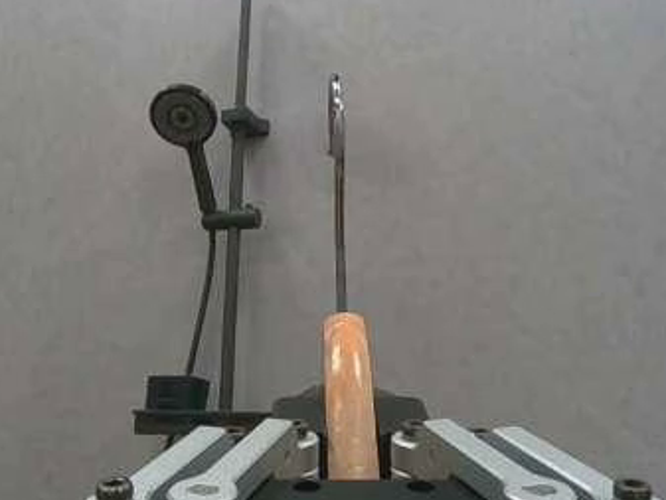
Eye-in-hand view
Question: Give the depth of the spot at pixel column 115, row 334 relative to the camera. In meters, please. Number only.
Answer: 1.51

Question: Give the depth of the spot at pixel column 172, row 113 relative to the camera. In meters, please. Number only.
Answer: 1.34

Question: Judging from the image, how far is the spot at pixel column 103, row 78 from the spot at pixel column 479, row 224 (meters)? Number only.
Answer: 0.88

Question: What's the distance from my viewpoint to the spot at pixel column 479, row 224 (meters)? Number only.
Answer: 1.35

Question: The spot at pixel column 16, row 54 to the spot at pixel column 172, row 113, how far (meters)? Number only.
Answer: 0.65

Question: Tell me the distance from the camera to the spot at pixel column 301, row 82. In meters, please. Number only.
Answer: 1.51

